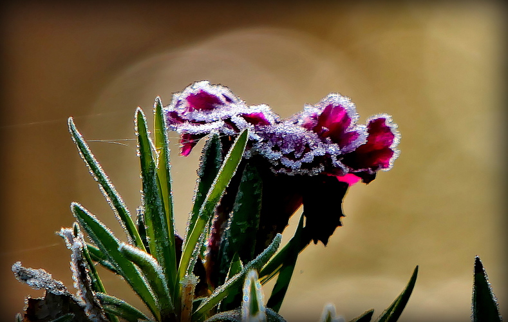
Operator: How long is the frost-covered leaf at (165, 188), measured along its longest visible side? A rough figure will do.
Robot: In real life, the frost-covered leaf at (165, 188) is about 3 cm long.
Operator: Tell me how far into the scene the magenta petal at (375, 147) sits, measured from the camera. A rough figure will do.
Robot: Measured from the camera, the magenta petal at (375, 147) is 11 cm away.
